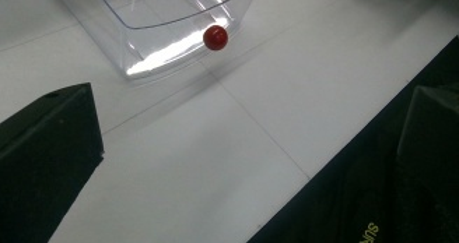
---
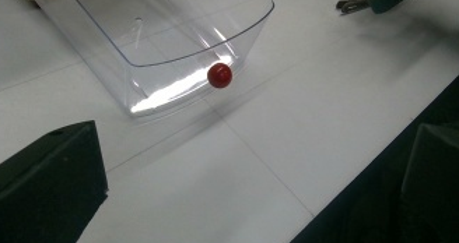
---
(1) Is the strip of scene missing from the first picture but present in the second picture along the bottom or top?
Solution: top
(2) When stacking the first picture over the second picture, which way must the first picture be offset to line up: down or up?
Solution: down
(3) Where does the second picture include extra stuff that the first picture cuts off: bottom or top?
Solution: top
